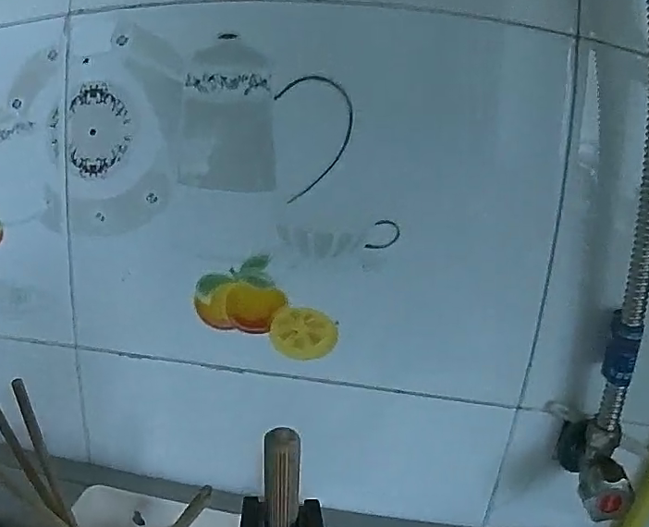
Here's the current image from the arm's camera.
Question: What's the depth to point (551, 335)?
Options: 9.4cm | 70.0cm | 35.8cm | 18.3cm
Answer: 35.8cm

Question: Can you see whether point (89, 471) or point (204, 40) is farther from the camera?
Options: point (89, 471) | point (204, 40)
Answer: point (89, 471)

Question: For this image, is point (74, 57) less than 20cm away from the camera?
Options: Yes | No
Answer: No

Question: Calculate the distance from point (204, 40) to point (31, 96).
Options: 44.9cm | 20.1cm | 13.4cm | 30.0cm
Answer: 13.4cm

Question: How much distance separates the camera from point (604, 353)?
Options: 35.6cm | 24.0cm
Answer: 35.6cm

